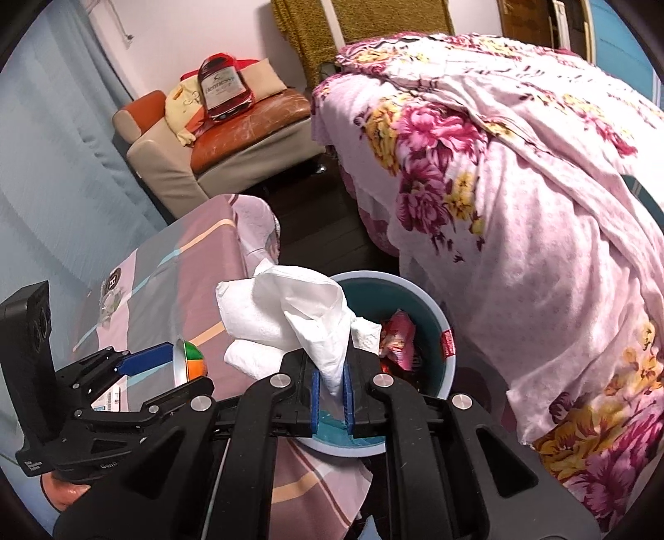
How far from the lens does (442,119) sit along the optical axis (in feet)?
0.943

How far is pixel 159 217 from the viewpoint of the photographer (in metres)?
1.116

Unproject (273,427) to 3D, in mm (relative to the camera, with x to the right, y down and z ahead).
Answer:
(-17, 49, 66)

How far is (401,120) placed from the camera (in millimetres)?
326

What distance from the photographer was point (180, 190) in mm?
1071

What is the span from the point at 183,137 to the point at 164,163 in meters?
0.321

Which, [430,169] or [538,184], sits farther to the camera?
[430,169]

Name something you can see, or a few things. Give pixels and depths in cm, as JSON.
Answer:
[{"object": "crumpled white tissue", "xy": [291, 308], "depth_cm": 11.1}, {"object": "bed", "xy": [519, 166], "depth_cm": 19.7}]

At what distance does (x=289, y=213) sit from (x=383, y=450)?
1.156 m

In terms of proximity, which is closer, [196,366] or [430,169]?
[196,366]

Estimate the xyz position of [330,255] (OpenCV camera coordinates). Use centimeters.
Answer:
(0.9, -5.3, 101.3)

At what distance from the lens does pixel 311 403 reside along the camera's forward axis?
0.073 meters

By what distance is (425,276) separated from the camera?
1.334 ft

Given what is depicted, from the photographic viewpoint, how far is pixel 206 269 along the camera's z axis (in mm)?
367

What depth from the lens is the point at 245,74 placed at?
1.136 m

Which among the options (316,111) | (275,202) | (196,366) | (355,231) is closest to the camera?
(196,366)

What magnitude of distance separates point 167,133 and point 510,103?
145.0 cm

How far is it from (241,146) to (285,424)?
3.938 feet
